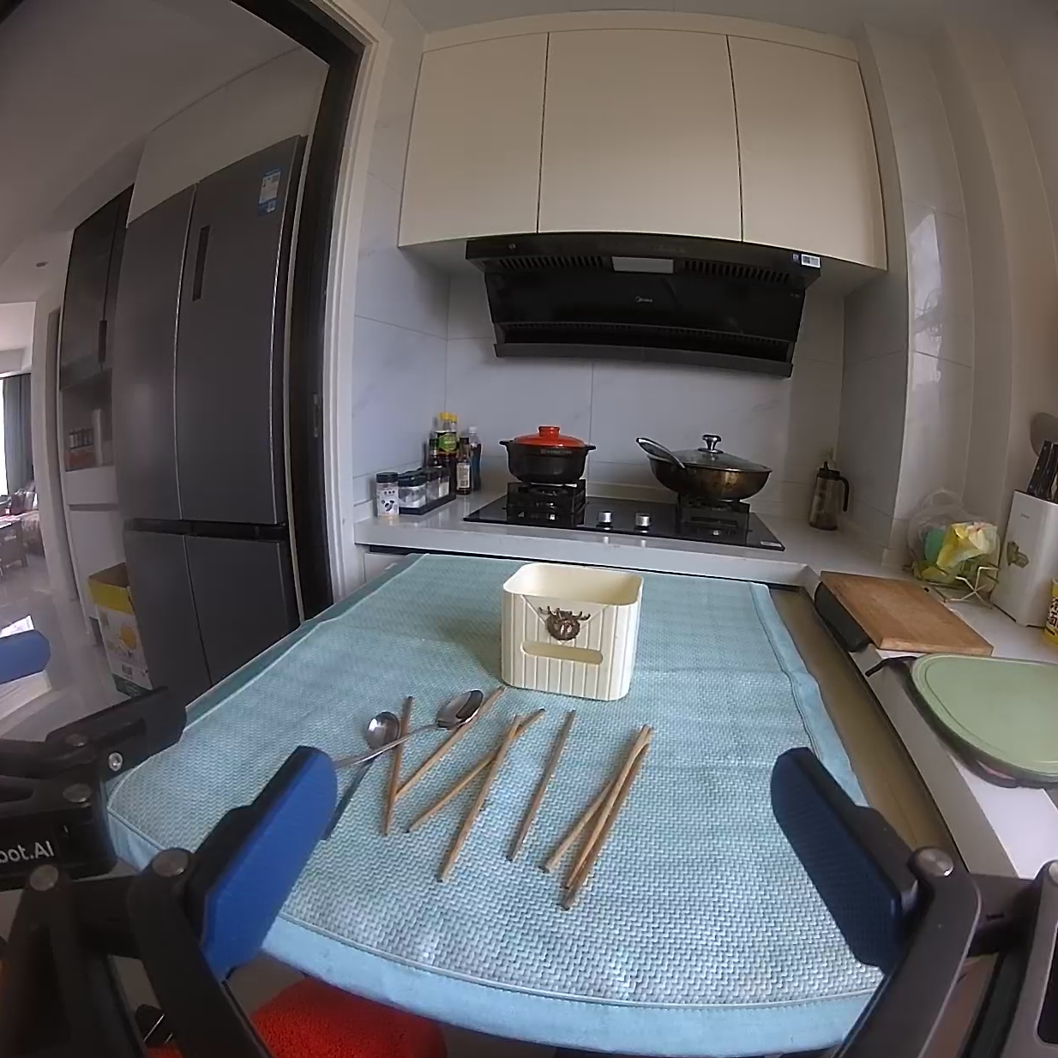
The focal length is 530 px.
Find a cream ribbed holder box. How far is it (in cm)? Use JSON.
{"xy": [571, 621], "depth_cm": 60.5}
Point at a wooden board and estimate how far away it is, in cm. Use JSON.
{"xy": [900, 616], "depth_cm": 69.0}
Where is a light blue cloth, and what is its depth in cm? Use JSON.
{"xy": [700, 942], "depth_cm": 30.6}
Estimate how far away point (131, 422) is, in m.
1.220
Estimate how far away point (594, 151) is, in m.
0.970
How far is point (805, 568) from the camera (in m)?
1.015
